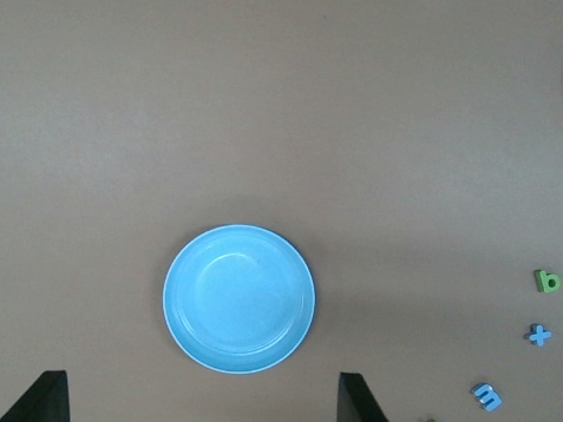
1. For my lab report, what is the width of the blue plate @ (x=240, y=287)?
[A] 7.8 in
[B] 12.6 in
A
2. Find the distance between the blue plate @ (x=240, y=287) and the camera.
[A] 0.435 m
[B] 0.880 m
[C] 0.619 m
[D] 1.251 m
C
